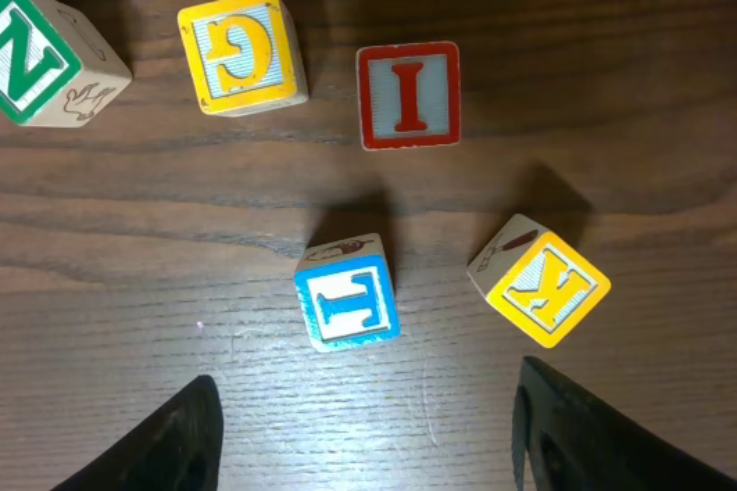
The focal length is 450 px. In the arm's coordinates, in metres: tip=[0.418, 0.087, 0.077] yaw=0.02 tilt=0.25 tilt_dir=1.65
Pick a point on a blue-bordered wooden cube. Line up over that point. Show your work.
Blue-bordered wooden cube: at (342, 275)
Where the gripper would land: (358, 315)
Offset right in the picture ≈ -0.006 m
Offset up in the picture ≈ 0.013 m
Picture right, in the arm's axes = (cos(yaw), sin(yaw)) = (cos(0.02), sin(0.02)) = (1.000, 0.020)
Picture up, in the arm's axes = (-sin(yaw), cos(yaw)) = (-0.020, 1.000)
Move = offset right × picture right + offset up × picture up = -0.006 × (1.000, 0.020) + 0.013 × (-0.020, 1.000) = (-0.006, 0.013) m
Goal = tip + move = (0.418, 0.087) + (-0.006, 0.013) = (0.412, 0.100) m
Length of the move = √((-0.006)² + 0.013²) = 0.014 m
Lined up before moving (within 0.02 m)? 0.014 < 0.02, so yes
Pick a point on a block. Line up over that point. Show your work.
Block: at (536, 280)
Where the gripper would land: (358, 315)
Offset right in the picture ≈ 0.057 m
Offset up in the picture ≈ 0.012 m
Picture right, in the arm's axes = (cos(yaw), sin(yaw)) = (cos(0.02), sin(0.02)) = (1.000, 0.020)
Picture up, in the arm's axes = (-sin(yaw), cos(yaw)) = (-0.020, 1.000)
Move = offset right × picture right + offset up × picture up = 0.057 × (1.000, 0.020) + 0.012 × (-0.020, 1.000) = (0.057, 0.013) m
Goal = tip + move = (0.418, 0.087) + (0.057, 0.013) = (0.475, 0.100) m
Length of the move = √(0.057² + 0.013²) = 0.058 m
Lined up before moving (within 0.02 m)? 0.058 ≥ 0.02, so no
